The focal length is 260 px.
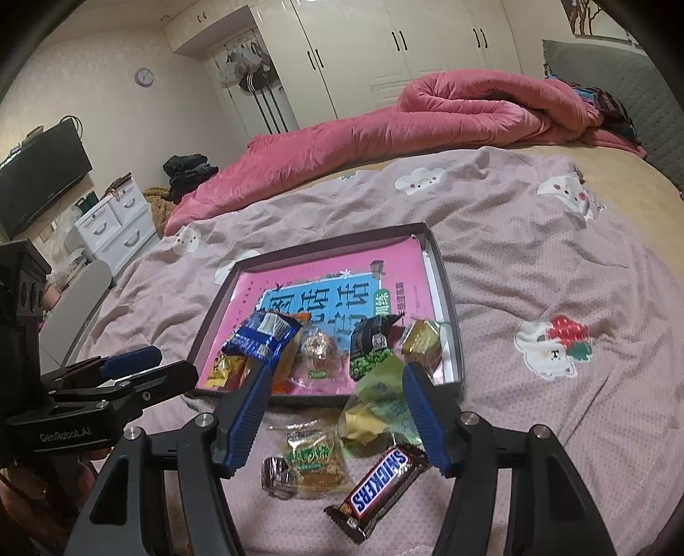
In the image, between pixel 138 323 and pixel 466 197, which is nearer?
pixel 466 197

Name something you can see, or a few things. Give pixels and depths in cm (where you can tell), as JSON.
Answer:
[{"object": "green pouch", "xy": [380, 406], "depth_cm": 18.5}, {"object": "clear yellow-green snack", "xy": [314, 460]}, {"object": "TV", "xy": [38, 180]}]

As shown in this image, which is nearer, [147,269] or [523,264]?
[523,264]

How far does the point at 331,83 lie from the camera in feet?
6.044

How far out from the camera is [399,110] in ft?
2.601

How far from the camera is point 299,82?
1.848m

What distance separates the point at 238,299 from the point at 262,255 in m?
0.076

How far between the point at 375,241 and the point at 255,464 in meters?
0.307

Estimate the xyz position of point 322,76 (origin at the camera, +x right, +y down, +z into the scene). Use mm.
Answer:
(-152, -2078, 1789)

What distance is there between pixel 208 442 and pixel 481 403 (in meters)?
0.192

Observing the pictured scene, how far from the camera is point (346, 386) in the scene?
231mm

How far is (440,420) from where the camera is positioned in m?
0.076

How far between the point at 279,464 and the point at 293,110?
2791 millimetres

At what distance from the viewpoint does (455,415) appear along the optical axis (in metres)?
0.077

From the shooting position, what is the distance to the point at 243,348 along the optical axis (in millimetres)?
239

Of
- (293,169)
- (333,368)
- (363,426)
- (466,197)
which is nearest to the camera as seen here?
(363,426)

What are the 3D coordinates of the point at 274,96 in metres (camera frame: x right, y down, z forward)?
(-0.780, -2.453, 2.399)

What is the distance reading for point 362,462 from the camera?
0.594 ft
